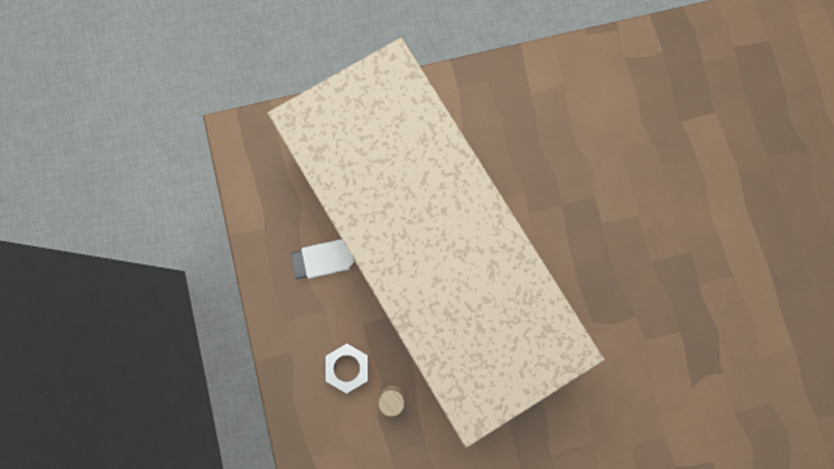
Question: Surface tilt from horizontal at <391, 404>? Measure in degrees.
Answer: 0

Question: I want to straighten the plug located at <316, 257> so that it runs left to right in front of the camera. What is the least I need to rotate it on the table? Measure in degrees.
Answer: 13

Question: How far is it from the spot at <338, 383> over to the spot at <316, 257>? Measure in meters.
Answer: 0.100

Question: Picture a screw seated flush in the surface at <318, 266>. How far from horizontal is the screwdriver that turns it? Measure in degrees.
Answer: 89

